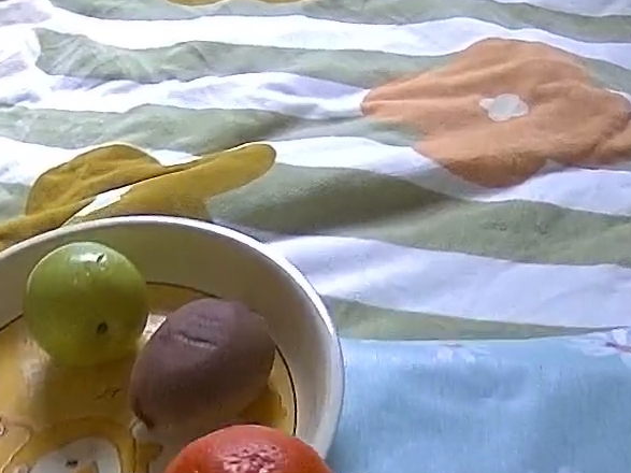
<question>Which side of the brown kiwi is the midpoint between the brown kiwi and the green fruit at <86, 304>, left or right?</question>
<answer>left</answer>
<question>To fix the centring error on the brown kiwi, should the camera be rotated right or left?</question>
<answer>left</answer>
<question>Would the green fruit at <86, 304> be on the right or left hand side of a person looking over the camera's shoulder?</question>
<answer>left</answer>
